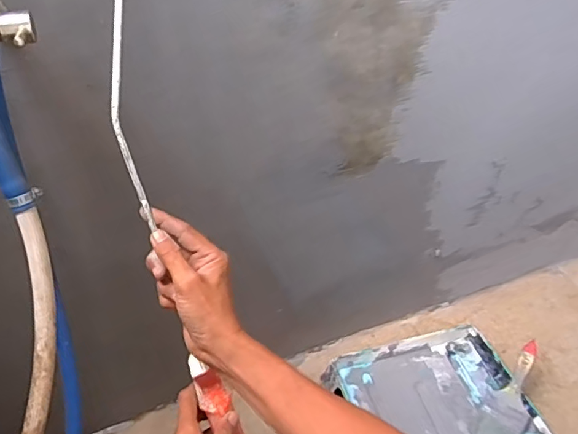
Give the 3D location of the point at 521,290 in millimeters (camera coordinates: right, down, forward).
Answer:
(514, 156, 1115)

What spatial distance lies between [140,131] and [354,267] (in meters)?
0.52

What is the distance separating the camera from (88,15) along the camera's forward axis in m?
0.48

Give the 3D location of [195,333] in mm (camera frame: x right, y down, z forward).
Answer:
(-81, 98, 435)

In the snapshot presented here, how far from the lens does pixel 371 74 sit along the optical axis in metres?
0.65

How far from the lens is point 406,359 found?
939 millimetres

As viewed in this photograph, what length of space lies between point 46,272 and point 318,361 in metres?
0.66

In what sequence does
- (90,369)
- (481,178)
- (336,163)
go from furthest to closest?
(481,178) → (90,369) → (336,163)

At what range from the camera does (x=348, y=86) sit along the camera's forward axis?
0.65 metres

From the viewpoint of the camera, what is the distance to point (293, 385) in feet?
1.42

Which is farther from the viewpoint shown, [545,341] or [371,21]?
[545,341]

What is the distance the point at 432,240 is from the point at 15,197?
2.453 ft

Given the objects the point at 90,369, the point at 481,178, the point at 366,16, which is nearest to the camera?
the point at 366,16

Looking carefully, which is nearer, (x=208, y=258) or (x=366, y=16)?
(x=208, y=258)

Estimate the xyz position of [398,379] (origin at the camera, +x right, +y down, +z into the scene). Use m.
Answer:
(0.195, 0.284, 0.911)

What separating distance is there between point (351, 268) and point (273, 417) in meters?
0.54

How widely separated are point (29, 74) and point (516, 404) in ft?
2.83

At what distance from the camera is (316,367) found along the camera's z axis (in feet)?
3.23

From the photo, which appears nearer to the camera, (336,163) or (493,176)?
(336,163)

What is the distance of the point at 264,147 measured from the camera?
2.169ft

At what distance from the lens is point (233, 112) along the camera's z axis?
0.61 meters

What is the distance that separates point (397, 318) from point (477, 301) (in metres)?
0.20

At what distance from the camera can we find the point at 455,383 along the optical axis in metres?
0.91
